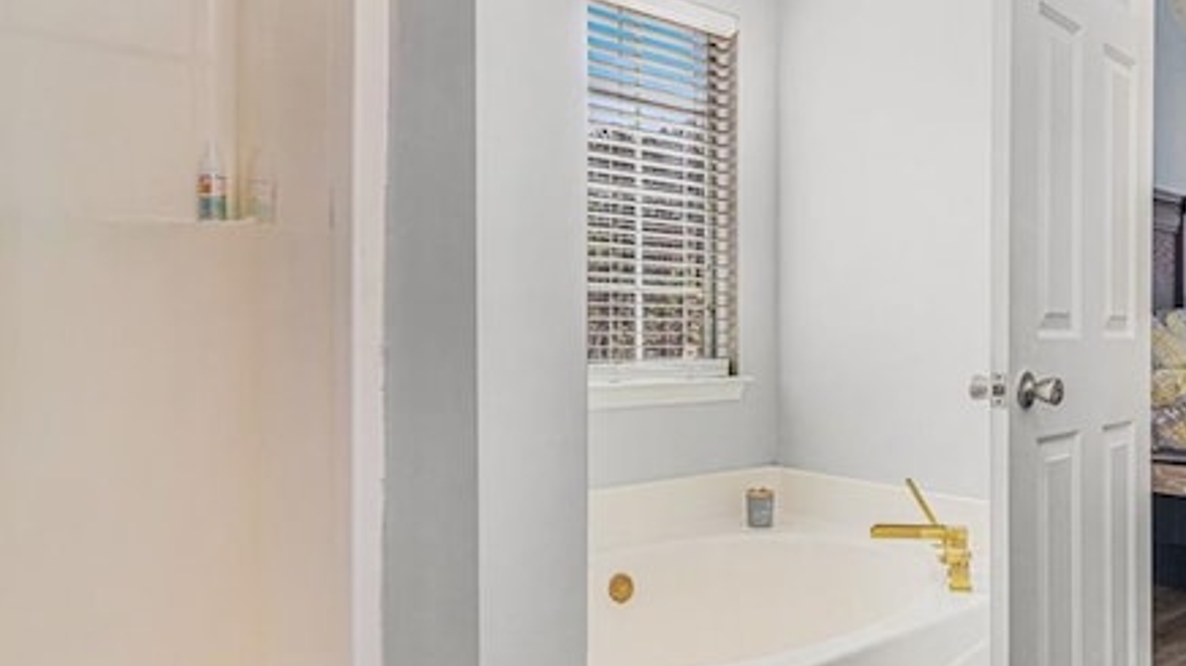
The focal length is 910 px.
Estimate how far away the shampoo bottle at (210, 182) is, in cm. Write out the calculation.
Endpoints: (211, 144), (211, 221)
True size ≈ 12.9 cm
Size in pixels = 221 − 144 = 77 px
Distance = focal length × true size ÷ size in pixels = 910 × 12.9 ÷ 77 = 152.5 cm
